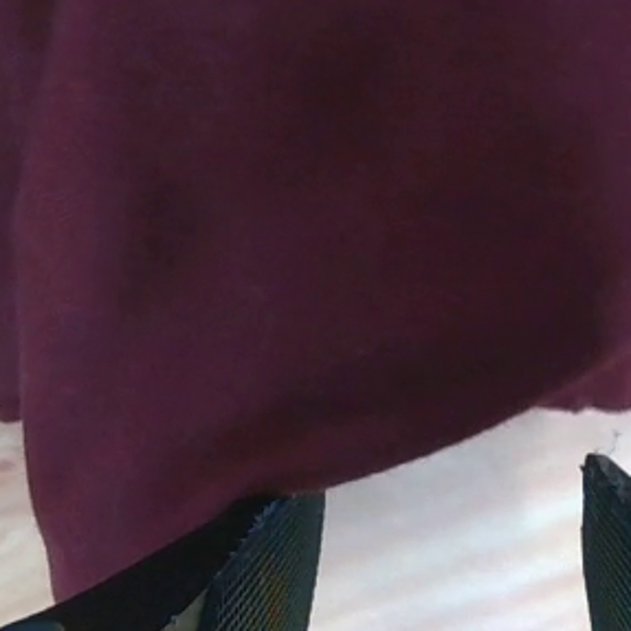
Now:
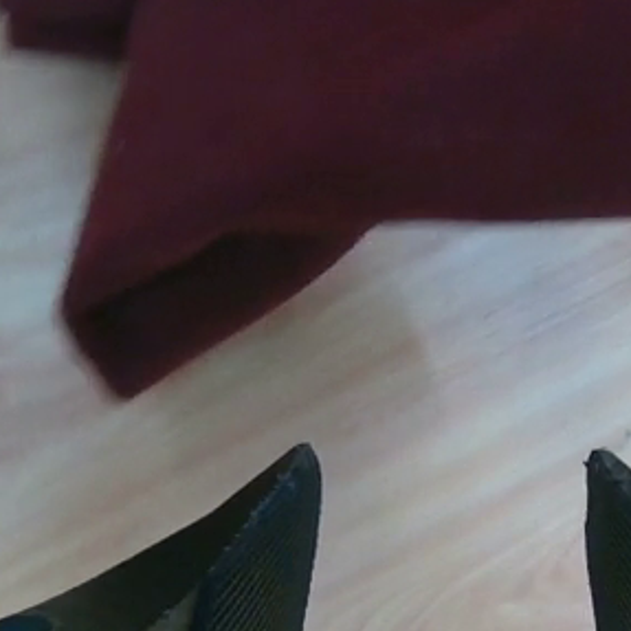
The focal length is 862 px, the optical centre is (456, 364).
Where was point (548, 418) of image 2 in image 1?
hidden
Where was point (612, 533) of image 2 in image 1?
on the gripper
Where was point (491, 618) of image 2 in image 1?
out of view
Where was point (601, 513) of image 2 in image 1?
on the gripper
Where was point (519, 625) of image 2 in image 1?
out of view
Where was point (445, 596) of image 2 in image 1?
out of view
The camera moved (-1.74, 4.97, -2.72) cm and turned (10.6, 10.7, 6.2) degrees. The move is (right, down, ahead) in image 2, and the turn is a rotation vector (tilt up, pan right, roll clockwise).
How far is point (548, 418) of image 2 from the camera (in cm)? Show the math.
In image 1: hidden, so can't triangulate
Depth by eye ≈ 20.3 cm
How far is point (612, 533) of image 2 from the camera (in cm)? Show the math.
In image 1: it moves with the camera, so can't triangulate
Depth by eye ≈ 12.4 cm
